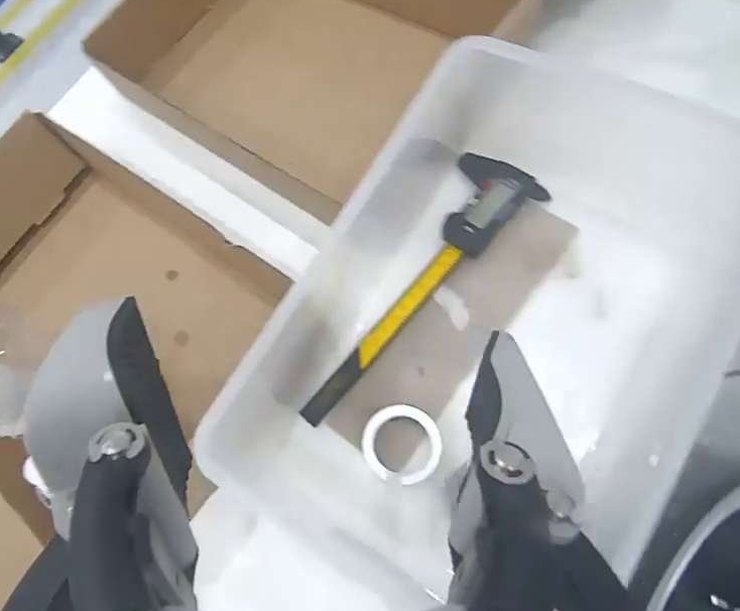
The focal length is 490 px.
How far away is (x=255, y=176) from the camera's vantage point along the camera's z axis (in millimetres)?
396

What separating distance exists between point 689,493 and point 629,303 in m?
0.768

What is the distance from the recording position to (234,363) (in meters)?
0.348

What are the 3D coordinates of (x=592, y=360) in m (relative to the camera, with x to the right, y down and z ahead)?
(0.141, 0.035, 0.324)

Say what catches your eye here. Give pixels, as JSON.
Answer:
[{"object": "clear bin", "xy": [612, 94]}]

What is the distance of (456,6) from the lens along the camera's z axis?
40.5 centimetres

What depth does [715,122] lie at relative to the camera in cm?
26.5

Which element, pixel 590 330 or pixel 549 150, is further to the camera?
pixel 549 150

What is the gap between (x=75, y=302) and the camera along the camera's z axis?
38.4cm

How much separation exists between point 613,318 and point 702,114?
0.126 meters

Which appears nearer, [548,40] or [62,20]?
[548,40]

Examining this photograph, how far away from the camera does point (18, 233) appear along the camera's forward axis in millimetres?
400

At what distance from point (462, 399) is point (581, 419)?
72mm

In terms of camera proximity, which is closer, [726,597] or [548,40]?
[548,40]

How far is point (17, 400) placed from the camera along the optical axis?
22.2 centimetres

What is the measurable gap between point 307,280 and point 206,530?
7.35 inches

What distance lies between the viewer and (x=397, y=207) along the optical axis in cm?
34.4

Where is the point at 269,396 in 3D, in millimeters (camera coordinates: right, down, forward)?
(-64, 59, 305)
